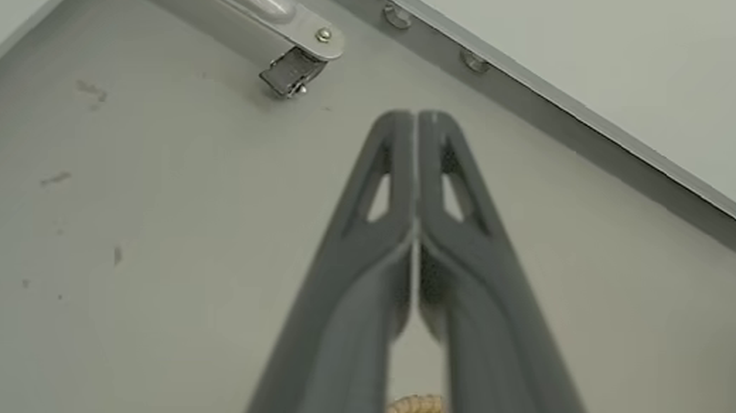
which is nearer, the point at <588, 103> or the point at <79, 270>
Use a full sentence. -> Checking the point at <588, 103> against the point at <79, 270>, the one with less depth is the point at <79, 270>.
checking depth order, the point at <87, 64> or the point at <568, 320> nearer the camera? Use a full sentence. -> Measured from the camera, the closer of the point at <87, 64> and the point at <568, 320> is the point at <87, 64>.
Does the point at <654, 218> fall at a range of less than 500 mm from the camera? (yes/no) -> No.
